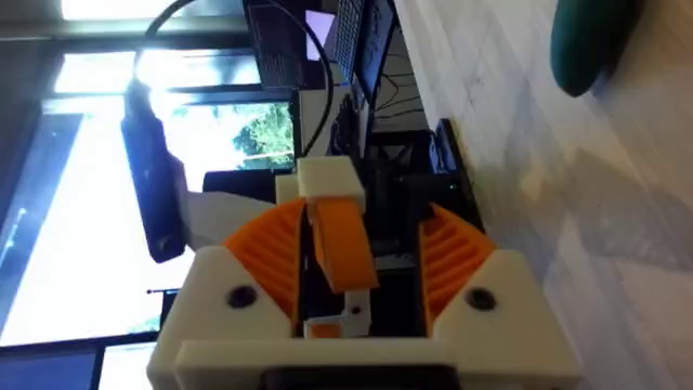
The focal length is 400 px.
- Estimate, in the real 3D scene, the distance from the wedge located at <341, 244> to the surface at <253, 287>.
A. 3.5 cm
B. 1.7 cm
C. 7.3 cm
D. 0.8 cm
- A
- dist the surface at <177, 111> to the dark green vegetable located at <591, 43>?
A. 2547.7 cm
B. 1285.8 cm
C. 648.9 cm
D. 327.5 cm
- D
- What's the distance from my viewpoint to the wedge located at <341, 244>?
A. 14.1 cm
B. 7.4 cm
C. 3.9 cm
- A
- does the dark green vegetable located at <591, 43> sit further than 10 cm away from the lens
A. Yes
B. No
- A
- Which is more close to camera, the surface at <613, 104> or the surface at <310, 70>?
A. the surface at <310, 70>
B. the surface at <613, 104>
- B
